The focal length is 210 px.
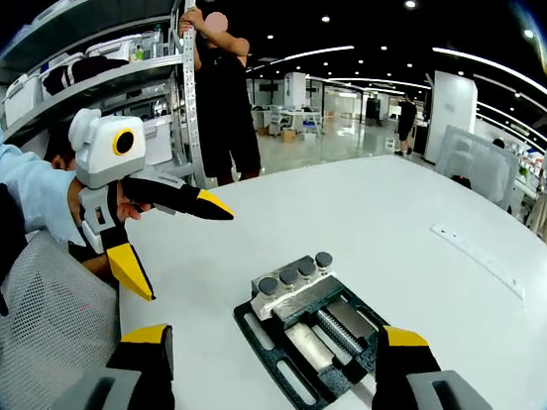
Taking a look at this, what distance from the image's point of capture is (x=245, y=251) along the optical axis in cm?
32.0

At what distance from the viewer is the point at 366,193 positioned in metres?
0.499

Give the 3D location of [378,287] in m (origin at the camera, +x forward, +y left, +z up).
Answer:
(0.240, -0.141, -0.108)

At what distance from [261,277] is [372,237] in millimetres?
227

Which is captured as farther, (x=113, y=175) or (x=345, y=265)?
(x=345, y=265)

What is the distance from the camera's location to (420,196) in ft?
1.620

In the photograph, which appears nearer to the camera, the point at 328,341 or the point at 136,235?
the point at 328,341

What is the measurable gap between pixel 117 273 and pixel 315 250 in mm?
270

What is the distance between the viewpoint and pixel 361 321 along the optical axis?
16.8 cm

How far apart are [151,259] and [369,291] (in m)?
0.340

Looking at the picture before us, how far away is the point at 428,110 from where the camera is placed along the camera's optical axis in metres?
3.654

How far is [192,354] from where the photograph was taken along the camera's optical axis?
166 millimetres

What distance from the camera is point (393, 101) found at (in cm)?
510.4

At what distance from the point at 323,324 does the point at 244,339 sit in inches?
3.38

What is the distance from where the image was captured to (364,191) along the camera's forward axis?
509mm

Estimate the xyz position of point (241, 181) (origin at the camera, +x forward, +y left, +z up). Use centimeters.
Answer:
(58.2, 9.0, 6.6)

